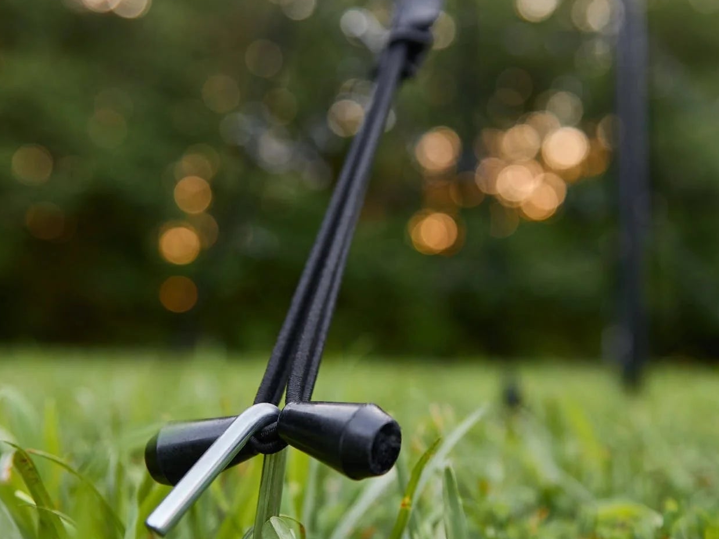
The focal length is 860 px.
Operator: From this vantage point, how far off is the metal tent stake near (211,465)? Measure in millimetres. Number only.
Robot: 237
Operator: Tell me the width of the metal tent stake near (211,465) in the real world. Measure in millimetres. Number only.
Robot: 7
